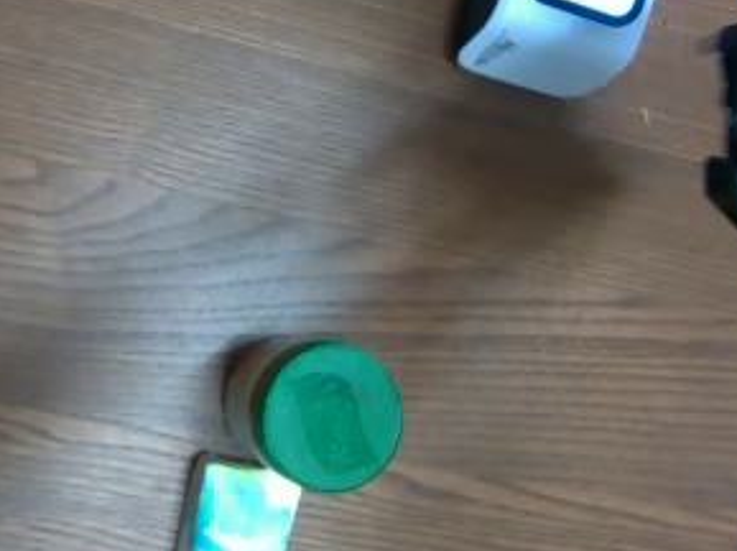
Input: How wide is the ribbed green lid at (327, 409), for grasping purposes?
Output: Maybe 6.8 centimetres.
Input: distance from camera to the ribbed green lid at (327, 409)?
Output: Its depth is about 36.7 centimetres.
